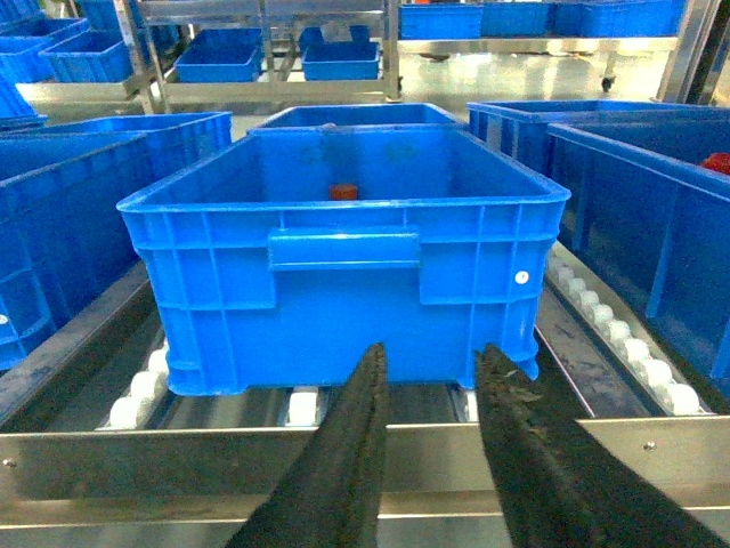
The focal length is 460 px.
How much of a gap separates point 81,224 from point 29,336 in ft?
0.50

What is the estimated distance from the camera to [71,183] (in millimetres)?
504

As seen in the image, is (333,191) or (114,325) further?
(333,191)

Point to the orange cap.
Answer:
(341,192)

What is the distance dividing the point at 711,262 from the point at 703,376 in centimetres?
10.5

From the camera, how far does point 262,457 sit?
316 millimetres

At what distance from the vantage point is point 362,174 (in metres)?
0.71

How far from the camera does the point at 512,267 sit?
32.2 centimetres

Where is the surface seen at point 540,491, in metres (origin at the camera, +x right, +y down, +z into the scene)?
(0.025, 0.031, 0.067)

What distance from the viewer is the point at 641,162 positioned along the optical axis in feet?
1.54

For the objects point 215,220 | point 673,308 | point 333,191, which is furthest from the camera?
point 333,191

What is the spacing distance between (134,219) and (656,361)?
447mm

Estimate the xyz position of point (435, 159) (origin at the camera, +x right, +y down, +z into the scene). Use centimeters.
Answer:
(9.9, -19.4, 70.8)

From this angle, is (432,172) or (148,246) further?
(432,172)

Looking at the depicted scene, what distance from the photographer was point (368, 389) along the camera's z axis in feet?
0.27

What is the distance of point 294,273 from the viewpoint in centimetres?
32.4

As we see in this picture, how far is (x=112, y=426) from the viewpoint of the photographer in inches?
14.94

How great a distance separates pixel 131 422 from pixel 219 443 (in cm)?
11.6
